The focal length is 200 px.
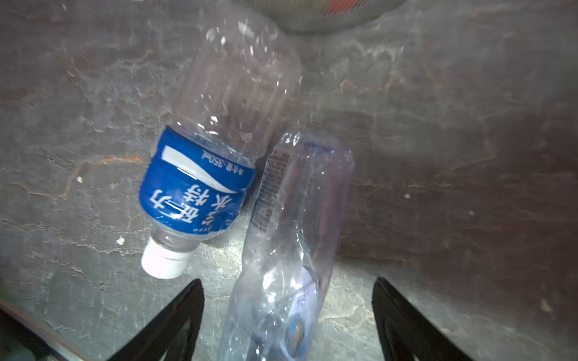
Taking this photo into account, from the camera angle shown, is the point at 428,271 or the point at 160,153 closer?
the point at 160,153

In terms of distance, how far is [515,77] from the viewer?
128 millimetres

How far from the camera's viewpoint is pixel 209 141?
0.112m

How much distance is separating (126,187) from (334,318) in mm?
215

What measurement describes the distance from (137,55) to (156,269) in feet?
0.624

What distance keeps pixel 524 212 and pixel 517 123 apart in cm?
5.2

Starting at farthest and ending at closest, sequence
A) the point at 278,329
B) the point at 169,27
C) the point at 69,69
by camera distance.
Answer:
the point at 69,69
the point at 169,27
the point at 278,329

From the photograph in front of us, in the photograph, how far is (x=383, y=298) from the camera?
3.38 inches

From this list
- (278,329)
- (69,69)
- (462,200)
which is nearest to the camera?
(278,329)

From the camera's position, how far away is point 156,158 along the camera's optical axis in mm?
112

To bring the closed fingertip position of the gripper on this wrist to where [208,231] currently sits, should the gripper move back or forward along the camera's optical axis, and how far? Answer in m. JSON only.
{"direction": "forward", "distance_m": 0.028}

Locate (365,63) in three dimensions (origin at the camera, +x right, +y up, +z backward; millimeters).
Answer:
(59, 78, -149)

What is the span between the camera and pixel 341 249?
0.488ft

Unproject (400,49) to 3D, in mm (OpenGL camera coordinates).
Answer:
(82, 85, -144)

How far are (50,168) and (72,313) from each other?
145mm

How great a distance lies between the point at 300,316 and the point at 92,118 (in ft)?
0.864

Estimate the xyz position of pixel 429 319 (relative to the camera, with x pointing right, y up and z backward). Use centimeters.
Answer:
(9.6, -8.8, -13.4)

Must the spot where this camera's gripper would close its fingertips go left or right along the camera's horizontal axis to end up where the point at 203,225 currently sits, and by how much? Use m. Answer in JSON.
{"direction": "left", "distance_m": 0.048}

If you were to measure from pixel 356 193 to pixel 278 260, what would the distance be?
7.4 centimetres

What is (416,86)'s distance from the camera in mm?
140

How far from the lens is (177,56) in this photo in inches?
7.37

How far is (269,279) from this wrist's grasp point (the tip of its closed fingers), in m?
0.016

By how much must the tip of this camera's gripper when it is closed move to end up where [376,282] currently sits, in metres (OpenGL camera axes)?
(0.042, 0.005, 0.001)

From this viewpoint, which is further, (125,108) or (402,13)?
(125,108)

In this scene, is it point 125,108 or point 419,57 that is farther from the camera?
point 125,108

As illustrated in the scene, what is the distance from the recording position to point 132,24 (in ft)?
0.659

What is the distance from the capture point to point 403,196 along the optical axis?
140mm
